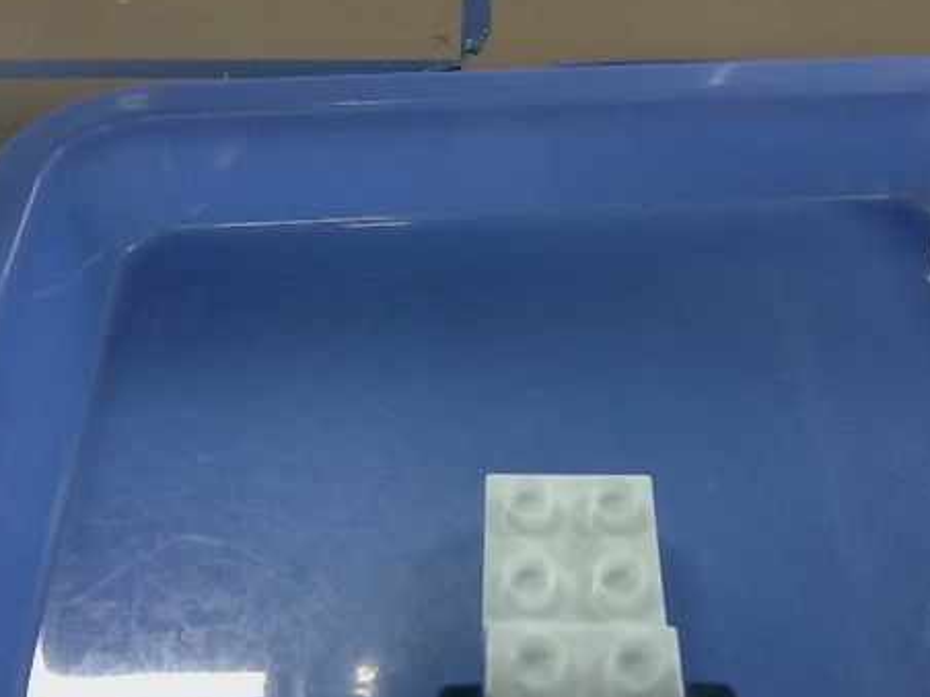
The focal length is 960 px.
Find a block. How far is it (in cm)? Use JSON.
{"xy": [566, 539], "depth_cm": 17.4}
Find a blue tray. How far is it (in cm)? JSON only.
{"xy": [247, 323], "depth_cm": 23.5}
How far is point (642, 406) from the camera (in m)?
0.220
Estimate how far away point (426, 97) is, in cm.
24.2
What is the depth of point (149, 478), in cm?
20.8
